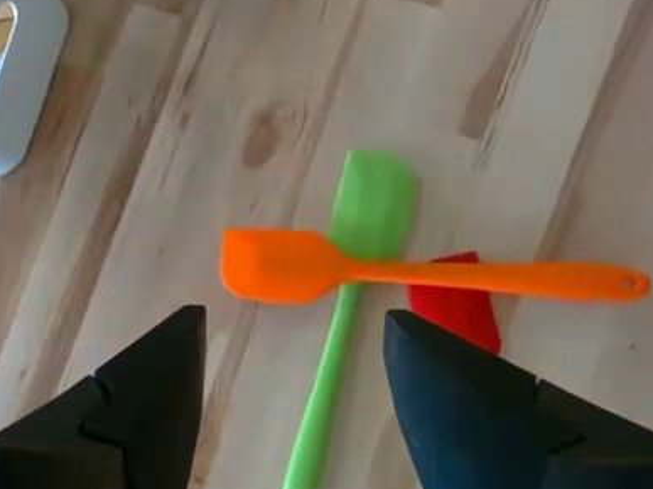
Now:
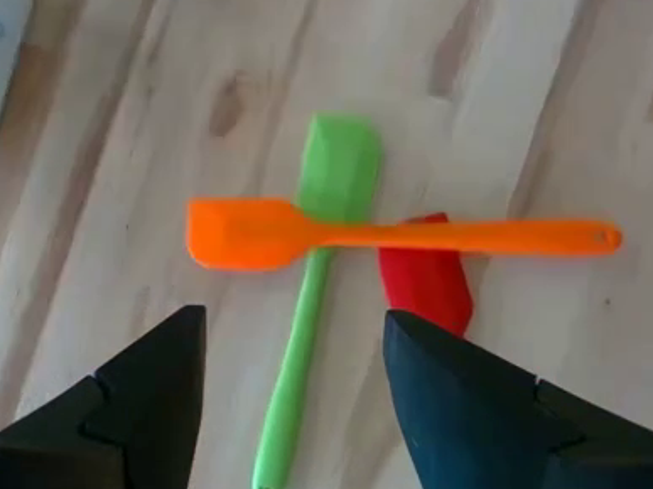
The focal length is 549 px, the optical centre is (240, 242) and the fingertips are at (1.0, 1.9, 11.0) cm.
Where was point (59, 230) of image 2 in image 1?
[91, 251]
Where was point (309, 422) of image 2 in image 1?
[336, 452]
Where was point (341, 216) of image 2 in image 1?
[374, 252]
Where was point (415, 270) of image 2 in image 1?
[444, 308]
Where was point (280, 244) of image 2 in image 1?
[312, 277]
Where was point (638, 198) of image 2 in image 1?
out of view
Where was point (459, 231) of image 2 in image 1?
[490, 272]
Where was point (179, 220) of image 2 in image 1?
[213, 247]
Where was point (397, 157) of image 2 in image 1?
[430, 196]
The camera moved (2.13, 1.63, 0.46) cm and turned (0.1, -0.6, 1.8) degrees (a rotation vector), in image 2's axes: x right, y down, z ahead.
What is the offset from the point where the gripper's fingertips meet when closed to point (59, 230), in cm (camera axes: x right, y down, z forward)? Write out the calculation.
Match in image 1: (91, 251)
Lens distortion: small
Corrected for the turn = (91, 251) rotated by (-0.1, 0.6, -1.8) degrees = (98, 257)
Parallax in x = 98 − 59 = 39 px
Pixels from centre = 98 − 240 = -142 px
Depth = (focal length × move right − pixels from centre × move ahead) ÷ parallax = (549 × 2.13 − (-142) × 0.46) ÷ 39 = (1169.37 − (-65.32)) ÷ 39 = 1234.69 ÷ 39 = 31.7 cm
Right of the camera = (x − centre x) × depth ÷ focal length = (59 − 240) × 31.7 ÷ 549 = -10.5 cm
Down from the camera = (y − centre y) × depth ÷ focal length = (230 − 242) × 31.7 ÷ 549 = -0.7 cm
Offset = (right, down, depth) − fingertips = (-10.5, -0.7, 31.7) − (1.0, 1.9, 11.0) = (-11.5, -2.6, 20.7) cm
Would the fingertips close on that exact spot? no
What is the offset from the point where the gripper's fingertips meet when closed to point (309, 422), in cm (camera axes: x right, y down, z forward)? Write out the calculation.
Match in image 1: (336, 452)
Lens distortion: small
Corrected for the turn = (336, 452) rotated by (-0.1, 0.6, -1.8) degrees = (349, 450)
Parallax in x = 349 − 309 = 40 px
Pixels from centre = 349 − 240 = 109 px
Depth = (focal length × move right − pixels from centre × move ahead) ÷ parallax = (549 × 2.13 − 109 × 0.46) ÷ 40 = (1169.37 − 50.14) ÷ 40 = 1119.23 ÷ 40 = 28.0 cm
Right of the camera = (x − centre x) × depth ÷ focal length = (309 − 240) × 28.0 ÷ 549 = 3.5 cm
Down from the camera = (y − centre y) × depth ÷ focal length = (422 − 242) × 28.0 ÷ 549 = 9.2 cm
Offset = (right, down, depth) − fingertips = (3.5, 9.2, 28.0) − (1.0, 1.9, 11.0) = (2.5, 7.3, 17.0) cm
Would the fingertips close on that exact spot? no
